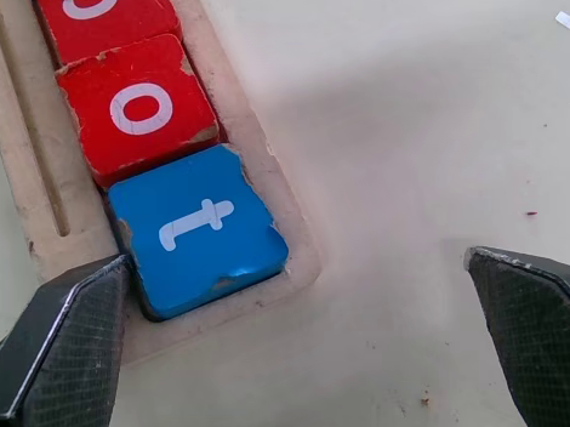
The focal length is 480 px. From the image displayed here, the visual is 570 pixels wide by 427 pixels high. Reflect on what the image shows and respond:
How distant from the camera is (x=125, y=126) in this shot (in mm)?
105

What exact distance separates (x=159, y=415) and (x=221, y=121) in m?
0.068

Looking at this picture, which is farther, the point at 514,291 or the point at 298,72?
the point at 298,72

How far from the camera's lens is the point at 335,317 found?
109 mm

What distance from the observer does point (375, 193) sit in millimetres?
121

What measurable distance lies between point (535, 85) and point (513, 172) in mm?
29

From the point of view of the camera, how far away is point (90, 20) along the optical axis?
11.6cm

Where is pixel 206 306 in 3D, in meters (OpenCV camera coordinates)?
(-0.017, 0.020, 0.100)

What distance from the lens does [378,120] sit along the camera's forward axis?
0.422 ft

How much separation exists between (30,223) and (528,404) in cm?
10.4

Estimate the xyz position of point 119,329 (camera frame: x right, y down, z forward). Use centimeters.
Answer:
(-3.1, 2.2, 8.7)

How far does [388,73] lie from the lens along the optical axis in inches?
5.31

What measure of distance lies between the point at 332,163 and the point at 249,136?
0.074 ft

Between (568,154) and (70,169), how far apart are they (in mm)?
126

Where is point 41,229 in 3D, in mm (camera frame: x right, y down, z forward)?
(-54, 4, 101)

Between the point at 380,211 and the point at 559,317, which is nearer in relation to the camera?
the point at 559,317

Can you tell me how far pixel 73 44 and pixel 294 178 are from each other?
0.063 m

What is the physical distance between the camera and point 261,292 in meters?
0.103

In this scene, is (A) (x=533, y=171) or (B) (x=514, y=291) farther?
(A) (x=533, y=171)

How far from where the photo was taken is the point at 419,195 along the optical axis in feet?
0.401

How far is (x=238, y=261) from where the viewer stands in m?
0.098
